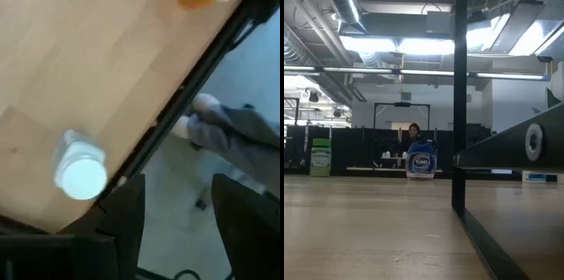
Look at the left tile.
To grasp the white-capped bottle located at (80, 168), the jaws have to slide left.
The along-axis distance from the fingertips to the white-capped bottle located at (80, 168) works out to 10 cm.
